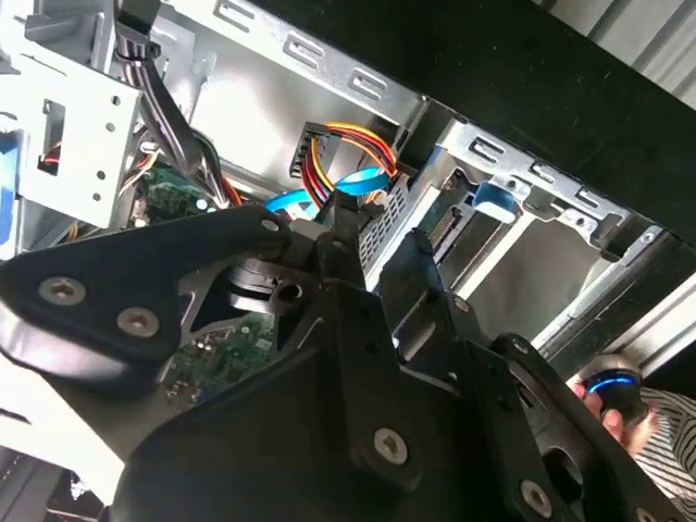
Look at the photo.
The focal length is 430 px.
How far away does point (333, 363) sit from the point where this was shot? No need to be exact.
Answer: About 77 millimeters.
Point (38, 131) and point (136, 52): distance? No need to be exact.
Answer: About 45 millimeters.
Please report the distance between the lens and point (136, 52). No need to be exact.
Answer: About 161 millimeters.
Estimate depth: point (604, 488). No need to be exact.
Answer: About 82 millimeters.
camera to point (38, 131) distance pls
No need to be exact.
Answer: About 151 millimeters.
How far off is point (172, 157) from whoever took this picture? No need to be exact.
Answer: About 227 millimeters.
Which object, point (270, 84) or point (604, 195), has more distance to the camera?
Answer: Point (270, 84).
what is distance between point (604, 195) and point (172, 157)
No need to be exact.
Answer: About 201 millimeters.
